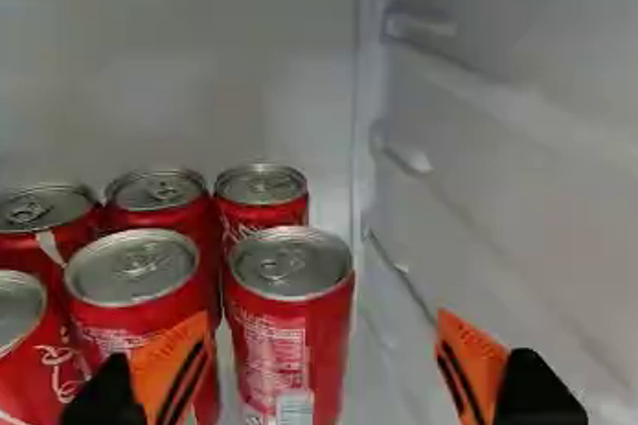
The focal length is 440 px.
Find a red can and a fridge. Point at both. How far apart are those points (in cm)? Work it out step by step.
Red can: at (291, 273), depth: about 18.7 cm
Fridge: at (559, 37), depth: about 17.5 cm
Gap in the image plane: about 14.4 cm
Depth gap = 18.7 - 17.5 = 1.2 cm
Straight-line distance = sqrt(gap in the image plane^2 + depth gap^2) = sqrt(14.4^2 + 1.2^2) = 14.4 cm
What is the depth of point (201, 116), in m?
0.34
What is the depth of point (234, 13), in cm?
31.5
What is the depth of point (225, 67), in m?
0.33
